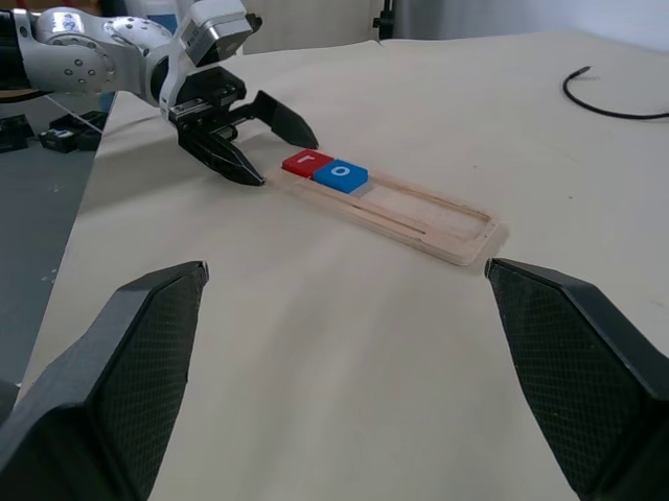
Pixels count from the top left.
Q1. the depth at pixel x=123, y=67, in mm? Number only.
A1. 333

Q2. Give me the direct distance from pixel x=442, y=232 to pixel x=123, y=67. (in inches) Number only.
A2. 11.2

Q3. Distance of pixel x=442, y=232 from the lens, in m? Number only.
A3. 0.271

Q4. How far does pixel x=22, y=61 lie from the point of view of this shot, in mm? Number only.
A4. 309

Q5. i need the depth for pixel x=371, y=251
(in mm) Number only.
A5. 265

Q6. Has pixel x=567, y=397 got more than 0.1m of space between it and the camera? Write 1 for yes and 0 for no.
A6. 0

